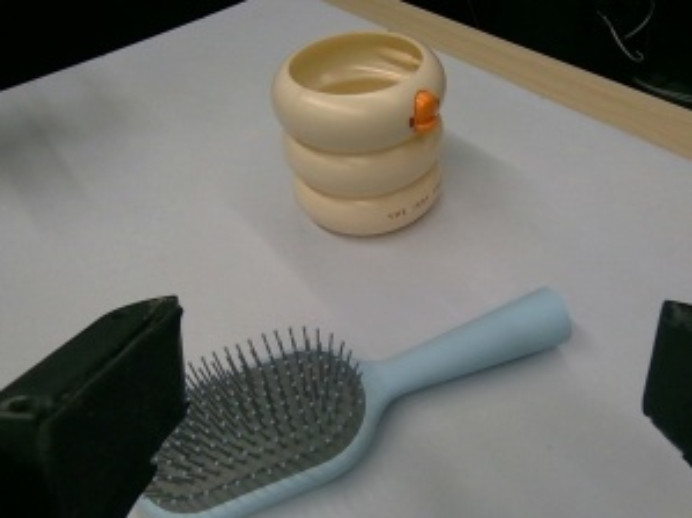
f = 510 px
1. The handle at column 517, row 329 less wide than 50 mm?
yes
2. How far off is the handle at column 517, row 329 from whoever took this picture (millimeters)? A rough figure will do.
The camera is 251 mm from the handle at column 517, row 329.
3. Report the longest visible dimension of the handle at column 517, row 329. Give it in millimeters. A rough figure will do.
103 mm end to end.
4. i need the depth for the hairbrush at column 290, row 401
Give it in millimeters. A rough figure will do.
Estimated at 236 mm.
